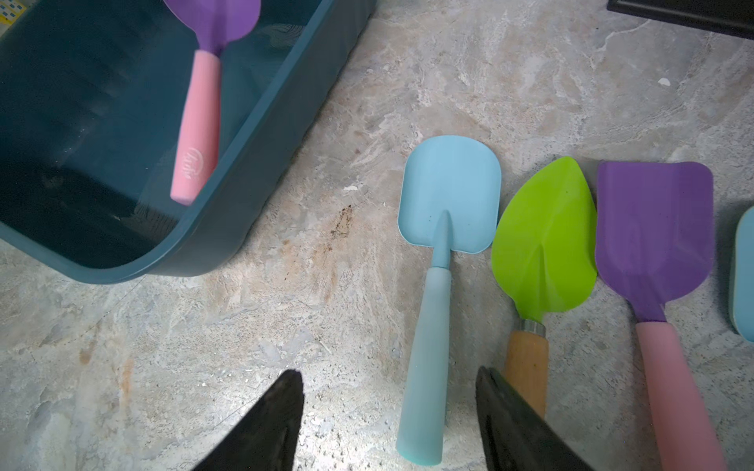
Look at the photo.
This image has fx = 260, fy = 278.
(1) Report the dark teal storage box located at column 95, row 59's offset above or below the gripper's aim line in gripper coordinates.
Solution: up 11.3 centimetres
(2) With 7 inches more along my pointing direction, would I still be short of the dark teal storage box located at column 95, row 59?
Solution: yep
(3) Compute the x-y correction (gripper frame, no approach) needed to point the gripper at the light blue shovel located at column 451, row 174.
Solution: right 5.3 centimetres, then up 3.4 centimetres
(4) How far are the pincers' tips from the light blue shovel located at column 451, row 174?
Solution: 15.6 centimetres
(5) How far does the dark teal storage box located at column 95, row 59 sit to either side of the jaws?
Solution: left 27.0 centimetres
